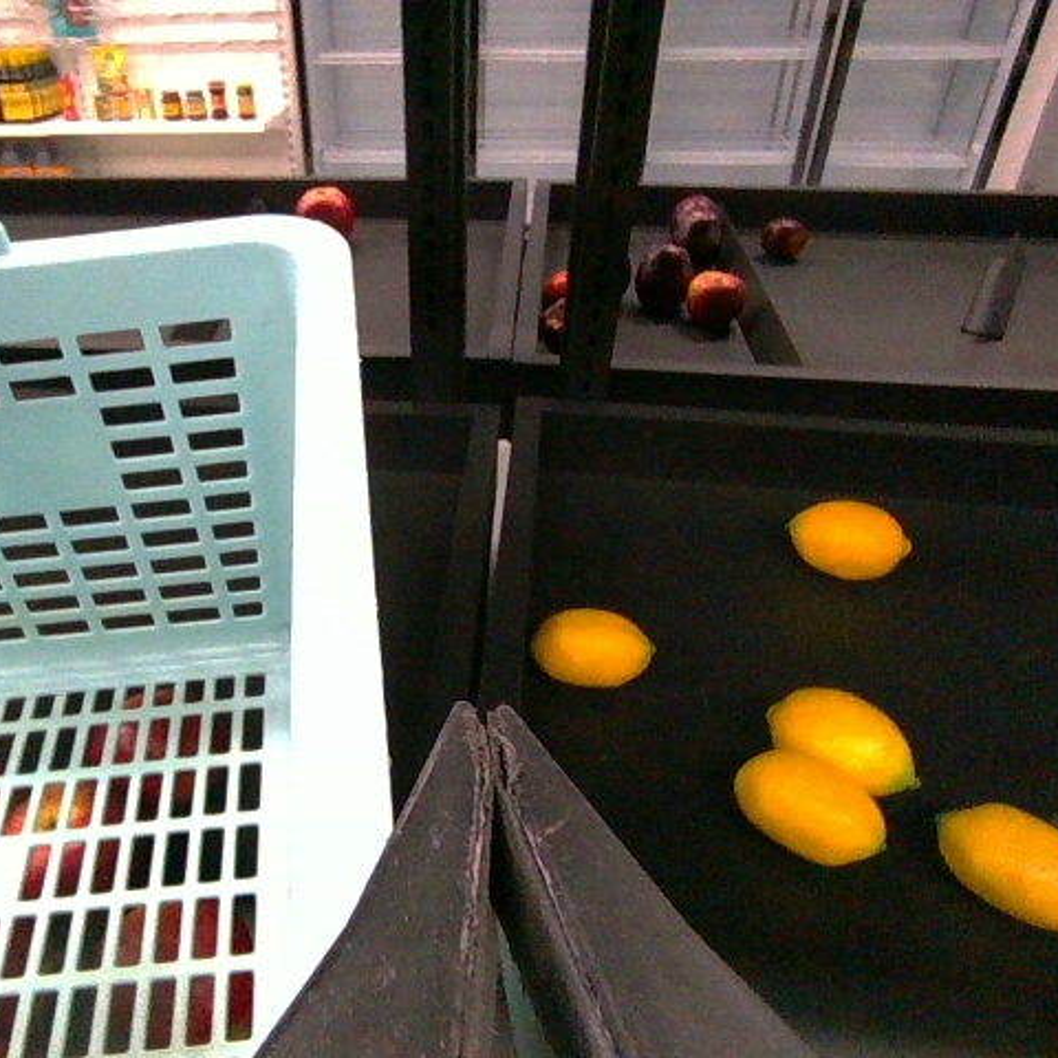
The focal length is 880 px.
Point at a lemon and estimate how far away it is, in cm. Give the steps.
Location: (849, 541)
Edge pixels: (849, 501), (849, 580)
Apparent span = 580 - 501 = 79 px
True span ~ 6.9 cm
Distance from the camera = focal length * true span / apparent span = 880 * 6.9 / 79 = 76.9 cm
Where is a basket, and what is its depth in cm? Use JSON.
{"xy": [38, 441], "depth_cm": 33.0}
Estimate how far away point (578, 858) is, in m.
0.073
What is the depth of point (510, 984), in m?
0.084
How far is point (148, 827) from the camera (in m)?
0.344
